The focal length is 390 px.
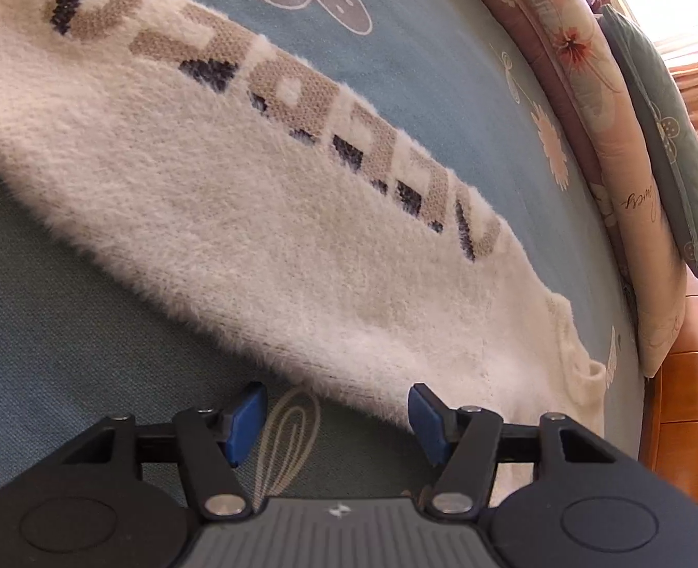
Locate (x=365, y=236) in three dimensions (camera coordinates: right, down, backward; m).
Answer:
(0.008, -0.023, -0.187)

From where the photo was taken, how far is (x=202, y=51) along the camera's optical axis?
142 mm

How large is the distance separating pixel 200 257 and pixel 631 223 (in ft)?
2.779

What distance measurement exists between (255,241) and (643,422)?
123.5 centimetres

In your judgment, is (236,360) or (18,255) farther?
(236,360)

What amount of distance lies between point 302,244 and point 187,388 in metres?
0.076

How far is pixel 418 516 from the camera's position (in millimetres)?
60

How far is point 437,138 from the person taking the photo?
0.280 meters

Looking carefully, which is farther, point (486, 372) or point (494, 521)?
point (486, 372)

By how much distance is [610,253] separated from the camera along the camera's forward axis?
0.732 metres

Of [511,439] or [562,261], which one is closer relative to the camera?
[511,439]

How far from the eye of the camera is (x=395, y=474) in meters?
0.193

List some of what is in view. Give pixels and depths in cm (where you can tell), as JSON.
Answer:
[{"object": "teal pillow", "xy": [670, 121]}, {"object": "folded pink floral quilt", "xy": [587, 80], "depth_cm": 52.7}]

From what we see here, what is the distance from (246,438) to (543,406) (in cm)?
29.5

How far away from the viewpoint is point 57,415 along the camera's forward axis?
3.96 inches

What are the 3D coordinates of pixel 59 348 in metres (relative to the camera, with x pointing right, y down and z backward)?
(-0.100, 0.021, -0.106)

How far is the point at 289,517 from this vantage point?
2.34 inches

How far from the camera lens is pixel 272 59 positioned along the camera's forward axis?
167 millimetres
